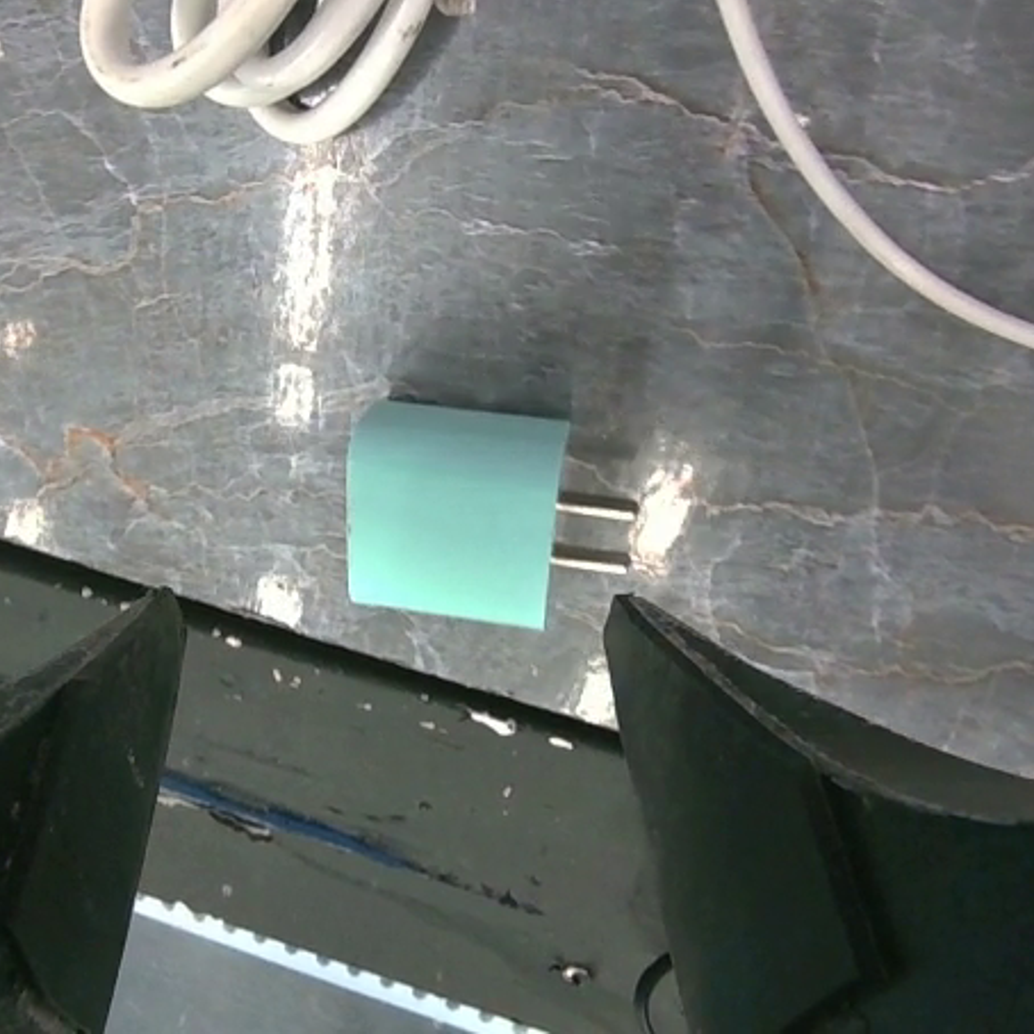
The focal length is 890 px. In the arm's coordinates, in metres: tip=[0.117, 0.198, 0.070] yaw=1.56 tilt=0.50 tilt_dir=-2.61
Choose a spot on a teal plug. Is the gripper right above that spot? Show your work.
Teal plug: at (458, 497)
Going straight down, the gripper lands at: (438, 528)
Error right in the image ≈ 0.004 m
Error up in the image ≈ 0.007 m
Image right, in the arm's axes = (cos(yaw), sin(yaw)) = (cos(1.56), sin(1.56)) = (0.011, 1.000)
Image up, in the arm's axes = (-sin(yaw), cos(yaw)) = (-1.000, 0.011)
Move = error right * image right + error up * image up = 0.004 * (0.011, 1.000) + 0.007 * (-1.000, 0.011) = (-0.007, 0.004) m
Goal = tip + move = (0.117, 0.198) + (-0.007, 0.004) = (0.110, 0.202) m
Distance to move = sqrt((-0.007)^2 + 0.004^2) = 0.008 m
Lined up (within 0.02 m)? 0.008 < 0.02, so yes
